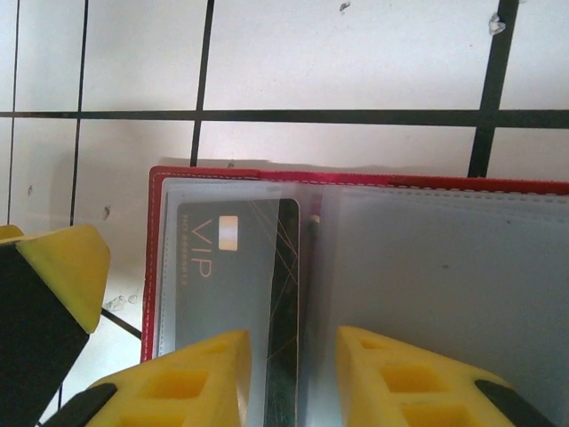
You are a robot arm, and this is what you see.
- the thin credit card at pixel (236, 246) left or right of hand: Left.
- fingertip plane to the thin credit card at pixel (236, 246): 3 cm.
